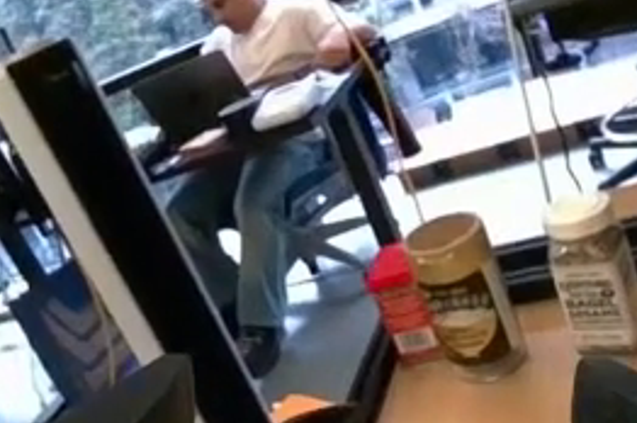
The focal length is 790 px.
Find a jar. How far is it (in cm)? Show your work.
Pixel: (453, 300)
Edge pixels: (440, 218), (493, 377)
Apparent span = √((493 − 440)² + (377 − 218)²) = 168 px
Real span ≈ 11.9 cm
Distance = focal length × real span ÷ apparent span = 790 × 11.9 ÷ 168 = 56.0 cm
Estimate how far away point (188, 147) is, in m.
2.142
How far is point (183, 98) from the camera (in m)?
2.220
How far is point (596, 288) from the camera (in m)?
0.509
